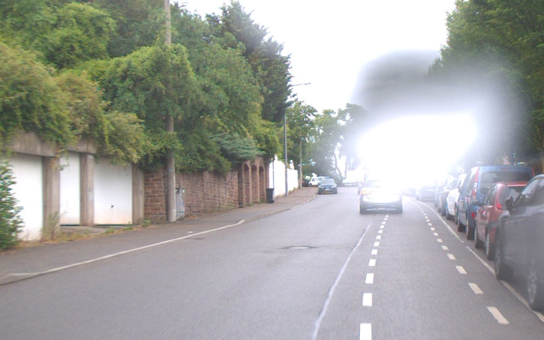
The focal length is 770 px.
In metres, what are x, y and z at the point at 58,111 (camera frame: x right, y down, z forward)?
(-5.53, -1.44, 20.45)

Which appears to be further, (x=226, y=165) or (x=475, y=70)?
(x=226, y=165)

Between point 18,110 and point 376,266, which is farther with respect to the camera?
point 18,110

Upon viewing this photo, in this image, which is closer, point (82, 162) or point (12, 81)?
point (12, 81)

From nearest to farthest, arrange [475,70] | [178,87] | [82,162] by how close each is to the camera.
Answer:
[475,70] → [82,162] → [178,87]

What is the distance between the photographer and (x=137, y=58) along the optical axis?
2743cm

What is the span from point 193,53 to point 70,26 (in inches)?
185

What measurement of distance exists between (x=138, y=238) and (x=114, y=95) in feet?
27.0

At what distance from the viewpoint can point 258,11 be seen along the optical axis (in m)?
63.5

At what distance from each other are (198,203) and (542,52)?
1898 cm

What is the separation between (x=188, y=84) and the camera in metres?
28.0

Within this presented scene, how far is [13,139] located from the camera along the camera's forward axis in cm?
1861

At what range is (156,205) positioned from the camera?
2755 centimetres

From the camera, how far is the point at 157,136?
27101 mm

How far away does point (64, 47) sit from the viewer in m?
27.9

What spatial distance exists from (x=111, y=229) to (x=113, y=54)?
11335mm

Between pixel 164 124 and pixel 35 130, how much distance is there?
11.1m

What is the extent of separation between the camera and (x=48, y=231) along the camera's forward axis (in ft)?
63.8

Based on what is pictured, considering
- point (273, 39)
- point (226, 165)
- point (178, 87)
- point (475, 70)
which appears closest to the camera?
point (475, 70)

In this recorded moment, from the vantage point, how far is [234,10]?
58.6 m

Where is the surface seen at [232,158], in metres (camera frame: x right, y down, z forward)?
(-2.01, -0.55, 39.48)

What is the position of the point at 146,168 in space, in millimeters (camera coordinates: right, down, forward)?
(-4387, -57, 27423)

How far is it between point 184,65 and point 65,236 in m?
9.02
